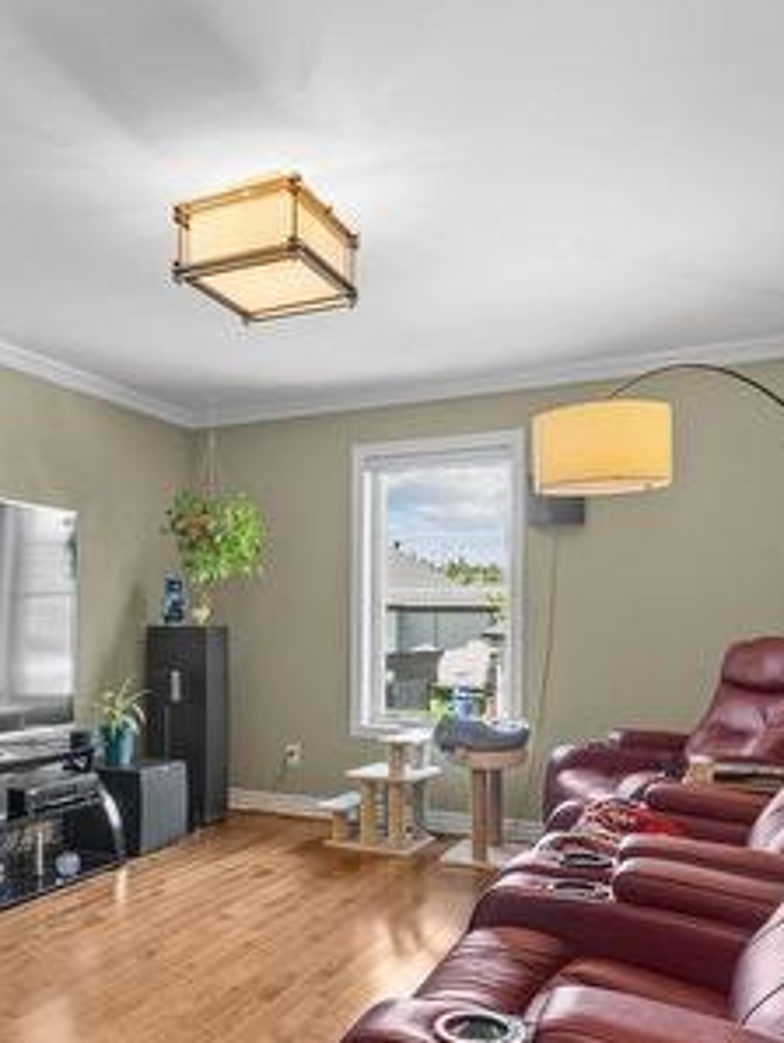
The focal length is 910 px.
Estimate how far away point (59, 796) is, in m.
3.924
